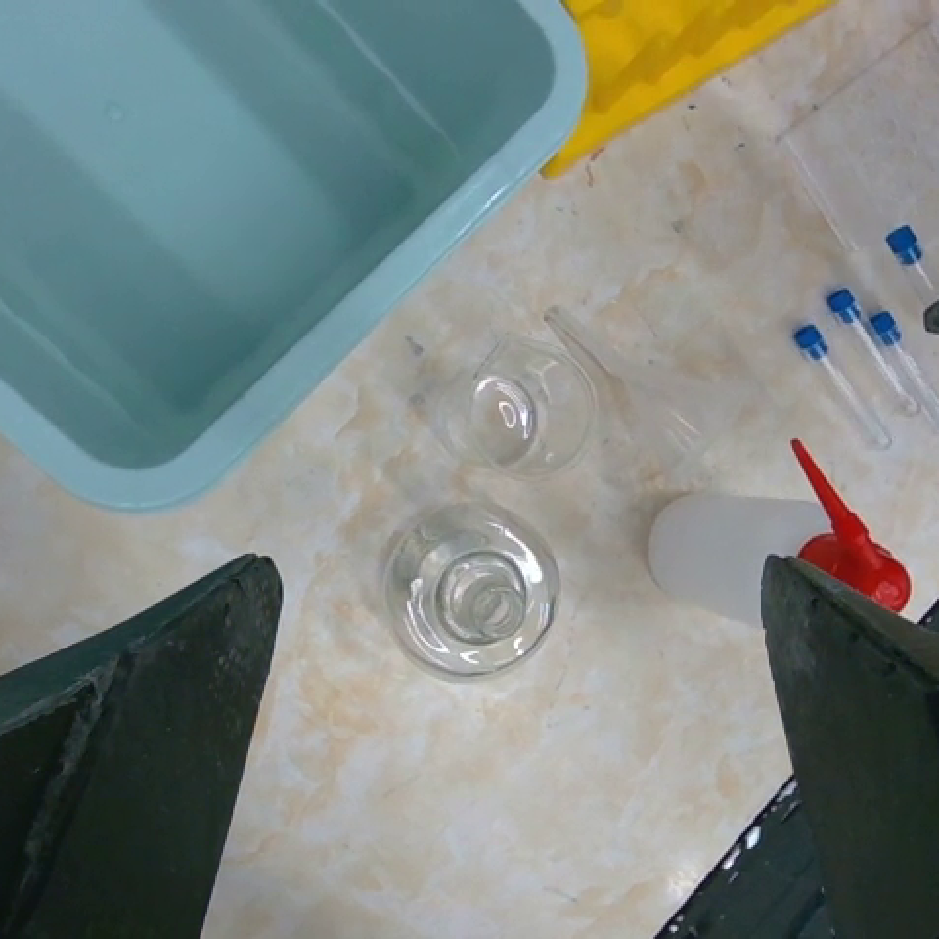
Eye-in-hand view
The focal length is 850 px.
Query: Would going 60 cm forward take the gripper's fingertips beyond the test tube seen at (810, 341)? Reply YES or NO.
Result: YES
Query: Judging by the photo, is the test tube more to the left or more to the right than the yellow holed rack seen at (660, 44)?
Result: right
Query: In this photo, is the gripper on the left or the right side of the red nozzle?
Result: left
